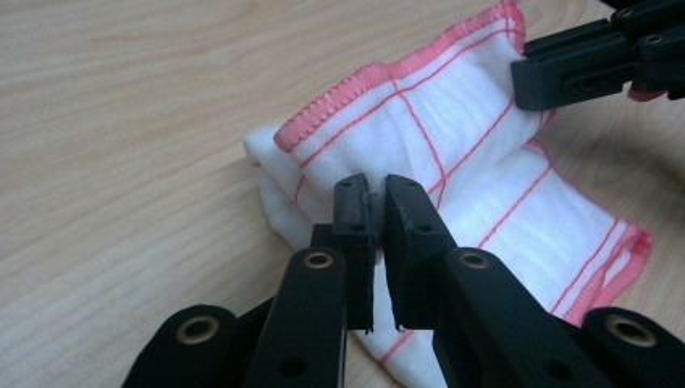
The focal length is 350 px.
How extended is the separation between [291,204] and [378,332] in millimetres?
57

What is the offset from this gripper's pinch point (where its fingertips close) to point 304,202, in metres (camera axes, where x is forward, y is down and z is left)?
(-0.002, -0.005, 0.022)

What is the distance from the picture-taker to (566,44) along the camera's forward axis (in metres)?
0.150

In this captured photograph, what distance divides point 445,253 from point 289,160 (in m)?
0.057

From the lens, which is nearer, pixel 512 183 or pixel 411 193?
pixel 411 193

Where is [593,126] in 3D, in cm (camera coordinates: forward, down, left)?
(22.2, -4.3, -16.1)

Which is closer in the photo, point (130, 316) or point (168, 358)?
point (168, 358)

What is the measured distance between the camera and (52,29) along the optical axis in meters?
0.181

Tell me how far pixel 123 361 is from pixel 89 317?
0.062 feet

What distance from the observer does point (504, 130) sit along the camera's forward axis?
0.154 meters

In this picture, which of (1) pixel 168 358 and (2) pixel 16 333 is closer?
(1) pixel 168 358

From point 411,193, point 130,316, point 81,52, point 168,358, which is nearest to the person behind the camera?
point 168,358

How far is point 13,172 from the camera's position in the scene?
13.5 cm

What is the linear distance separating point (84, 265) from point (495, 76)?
178 mm

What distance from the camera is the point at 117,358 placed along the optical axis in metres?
0.108

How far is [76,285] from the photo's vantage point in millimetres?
117

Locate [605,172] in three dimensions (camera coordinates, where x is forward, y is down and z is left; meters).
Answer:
(0.200, -0.013, -0.151)

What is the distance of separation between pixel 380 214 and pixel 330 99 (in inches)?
1.41

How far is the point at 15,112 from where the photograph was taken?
0.150 metres

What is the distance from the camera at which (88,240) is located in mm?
126

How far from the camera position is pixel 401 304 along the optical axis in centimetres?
7.7

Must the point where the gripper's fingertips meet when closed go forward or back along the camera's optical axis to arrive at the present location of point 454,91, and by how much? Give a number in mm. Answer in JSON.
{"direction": "forward", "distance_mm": 25}

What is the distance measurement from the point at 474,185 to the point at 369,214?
83 millimetres

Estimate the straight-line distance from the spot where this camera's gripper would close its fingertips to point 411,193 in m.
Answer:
0.024

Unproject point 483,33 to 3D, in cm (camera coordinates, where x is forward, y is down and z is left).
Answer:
(14.8, -6.8, -6.0)

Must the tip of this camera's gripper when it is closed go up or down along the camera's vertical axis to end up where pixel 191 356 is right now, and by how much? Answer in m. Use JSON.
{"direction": "down", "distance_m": 0.017}

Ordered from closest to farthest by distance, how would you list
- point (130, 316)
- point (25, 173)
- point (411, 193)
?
1. point (411, 193)
2. point (130, 316)
3. point (25, 173)
